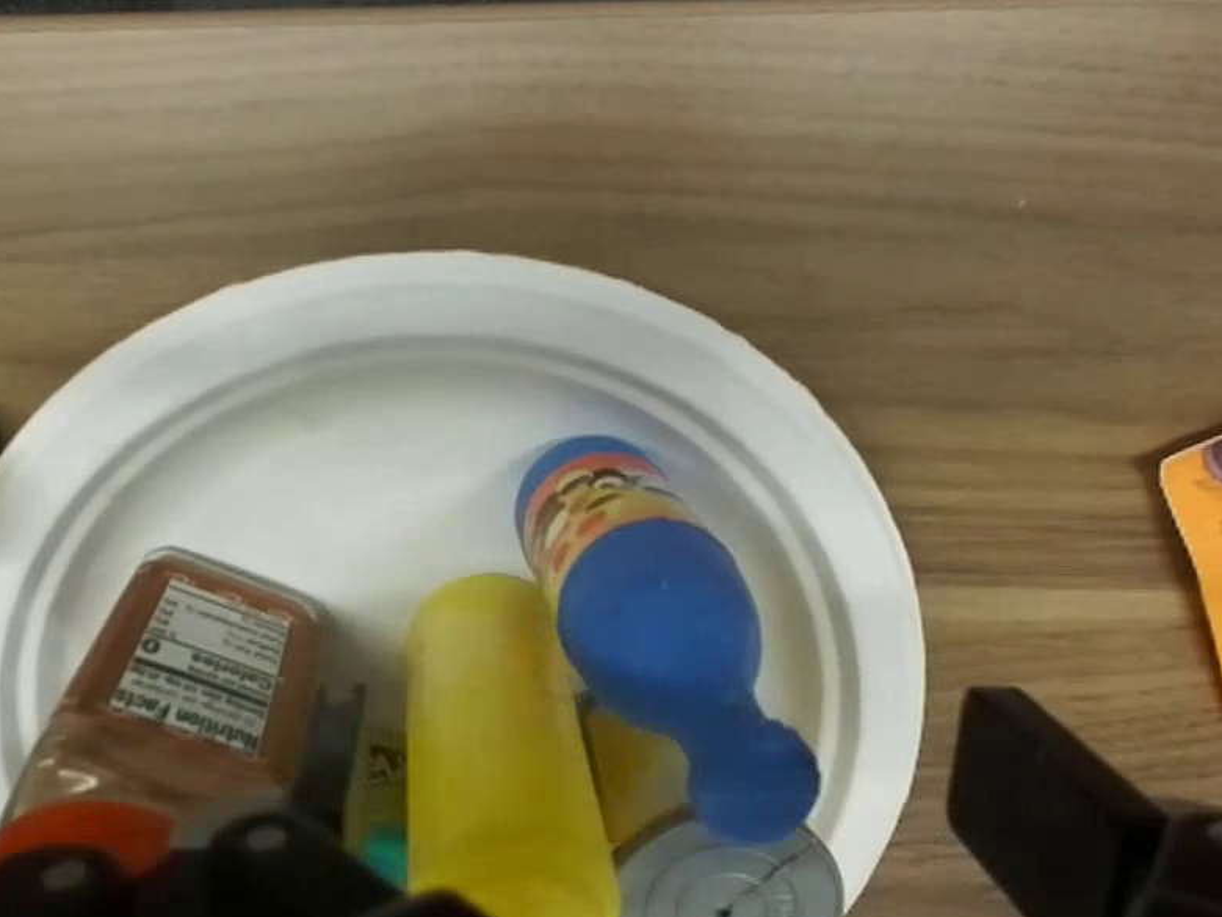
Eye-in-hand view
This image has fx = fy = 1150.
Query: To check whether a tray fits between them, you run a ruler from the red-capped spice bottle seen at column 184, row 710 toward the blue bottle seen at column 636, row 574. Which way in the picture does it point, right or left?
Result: Right.
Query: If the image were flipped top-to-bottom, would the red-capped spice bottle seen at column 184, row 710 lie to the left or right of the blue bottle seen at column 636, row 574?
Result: Left.
